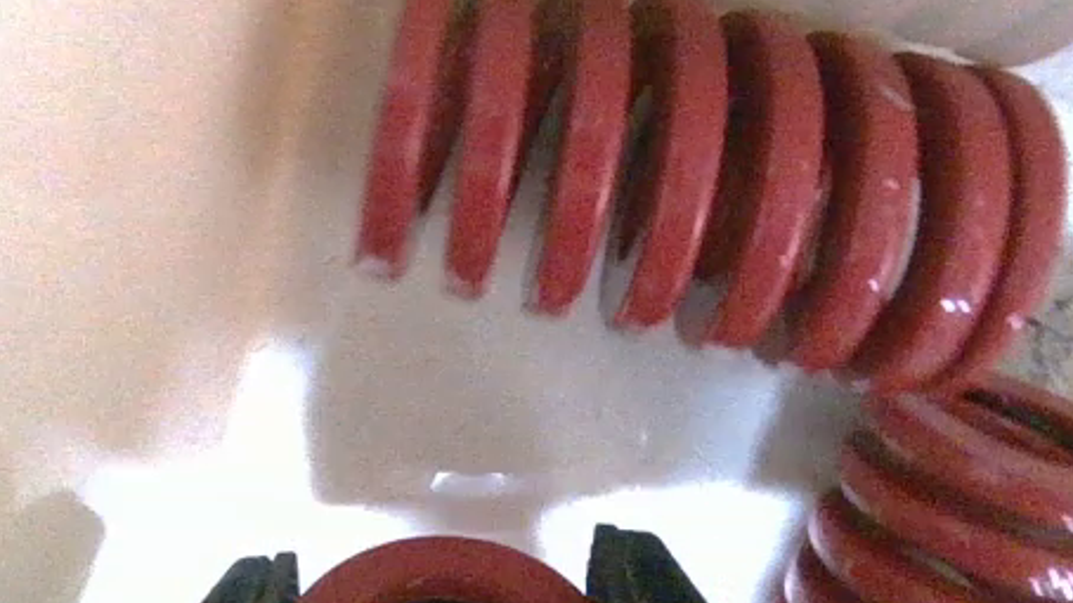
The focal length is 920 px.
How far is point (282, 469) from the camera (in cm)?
11.2
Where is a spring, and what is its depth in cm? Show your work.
Location: (833, 202)
Endpoints: (383, 95), (1052, 257)
Size in the image = √((1052 - 383)² + (257 - 95)²) = 688 px
Physical size ≈ 5.7 cm
Depth = focal length · physical size / size in the image = 920 · 5.7 / 688 = 7.6 cm
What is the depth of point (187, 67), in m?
0.097
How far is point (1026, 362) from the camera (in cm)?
10.4
